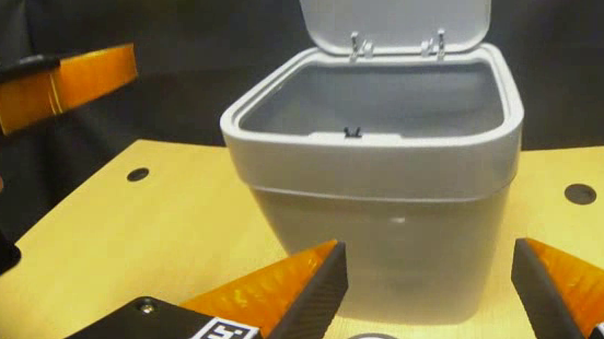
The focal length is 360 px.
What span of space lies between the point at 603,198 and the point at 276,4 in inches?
26.18

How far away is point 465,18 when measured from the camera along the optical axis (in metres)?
0.273

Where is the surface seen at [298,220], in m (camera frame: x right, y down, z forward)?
(-0.004, 0.040, 0.246)

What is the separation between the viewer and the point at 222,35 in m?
0.627

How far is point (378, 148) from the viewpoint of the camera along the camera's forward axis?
0.587 ft

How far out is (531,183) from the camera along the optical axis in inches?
19.09

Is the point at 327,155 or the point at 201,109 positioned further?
the point at 201,109

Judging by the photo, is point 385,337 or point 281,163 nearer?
point 281,163

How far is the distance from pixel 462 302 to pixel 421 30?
298mm

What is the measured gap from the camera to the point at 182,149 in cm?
73.3

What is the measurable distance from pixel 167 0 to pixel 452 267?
0.711 meters

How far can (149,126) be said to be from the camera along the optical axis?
2.732 feet

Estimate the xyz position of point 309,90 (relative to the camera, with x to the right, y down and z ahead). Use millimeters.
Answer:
(6, -88, 342)

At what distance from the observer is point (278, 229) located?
26.6 centimetres

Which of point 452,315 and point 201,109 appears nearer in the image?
point 452,315

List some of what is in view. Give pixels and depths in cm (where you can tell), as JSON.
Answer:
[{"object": "wooden desk", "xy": [124, 234]}, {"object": "white garbage bin", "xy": [380, 190], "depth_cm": 19.7}]

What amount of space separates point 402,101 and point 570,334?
313 millimetres

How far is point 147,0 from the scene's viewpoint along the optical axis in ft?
2.044
